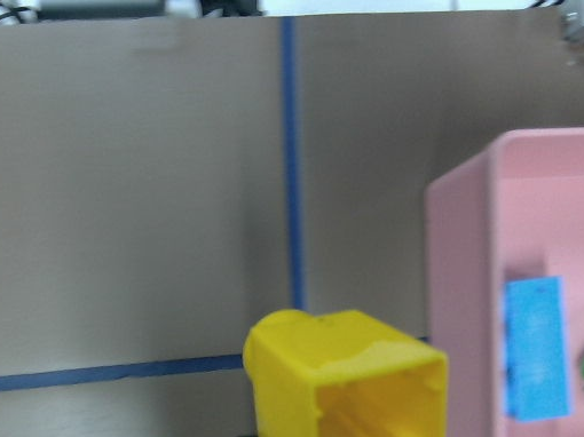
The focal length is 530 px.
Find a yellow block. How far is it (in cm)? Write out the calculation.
Pixel: (350, 391)
Edges: (259, 436), (444, 403)
Size in pixels = sqrt((444 - 259)**2 + (436 - 403)**2) = 188 px
Actual size ~ 4.5 cm
Depth = focal length * actual size / size in pixels = 530 * 4.5 / 188 = 12.7 cm
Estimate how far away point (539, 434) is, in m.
0.397
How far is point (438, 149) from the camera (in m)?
0.390
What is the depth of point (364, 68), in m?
0.385
